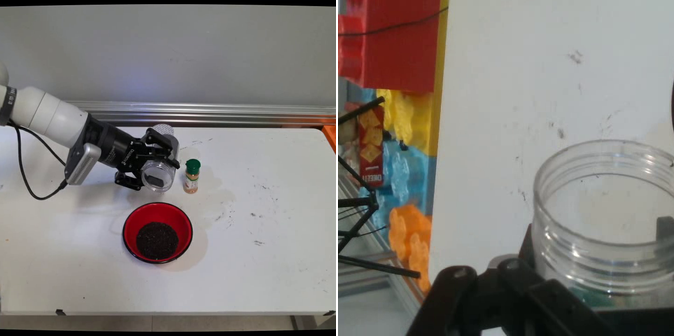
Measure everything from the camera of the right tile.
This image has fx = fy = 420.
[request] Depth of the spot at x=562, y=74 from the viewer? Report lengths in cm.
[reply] 44.0
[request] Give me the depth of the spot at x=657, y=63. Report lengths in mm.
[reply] 344
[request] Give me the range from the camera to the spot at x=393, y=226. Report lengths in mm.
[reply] 1068
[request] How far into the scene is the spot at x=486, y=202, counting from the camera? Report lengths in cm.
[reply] 58.3
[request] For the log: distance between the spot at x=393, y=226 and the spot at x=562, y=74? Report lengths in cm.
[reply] 75.3
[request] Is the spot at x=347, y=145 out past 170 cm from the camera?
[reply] Nope
